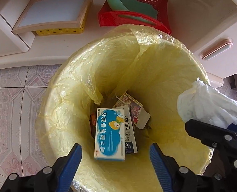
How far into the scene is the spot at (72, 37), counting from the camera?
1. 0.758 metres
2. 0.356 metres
2.
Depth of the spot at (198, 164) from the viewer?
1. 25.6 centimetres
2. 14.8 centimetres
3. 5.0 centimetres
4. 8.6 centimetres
2.
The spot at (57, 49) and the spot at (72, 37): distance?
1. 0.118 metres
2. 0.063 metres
2.
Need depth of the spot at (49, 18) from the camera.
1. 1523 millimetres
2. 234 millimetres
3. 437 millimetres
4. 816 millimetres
2.
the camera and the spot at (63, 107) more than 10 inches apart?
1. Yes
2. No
2.
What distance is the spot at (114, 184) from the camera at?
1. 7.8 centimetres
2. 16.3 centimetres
2.
